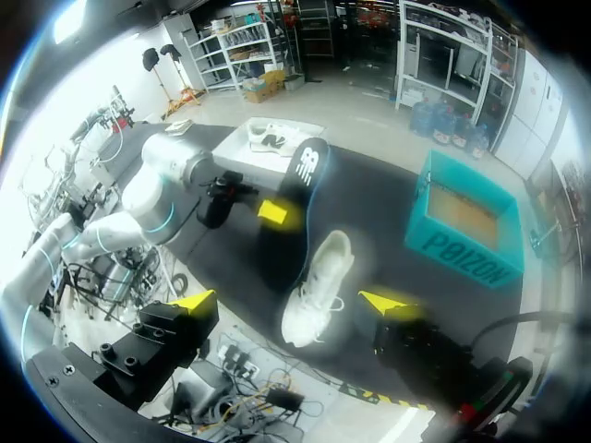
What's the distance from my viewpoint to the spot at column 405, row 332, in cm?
Somewhere near 5.3 centimeters.
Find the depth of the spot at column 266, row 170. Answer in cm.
Around 59.2 centimeters.
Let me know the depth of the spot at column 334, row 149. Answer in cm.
I'd estimate 73.0 centimeters.
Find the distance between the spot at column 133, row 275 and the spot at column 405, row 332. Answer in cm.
~207.7 centimeters
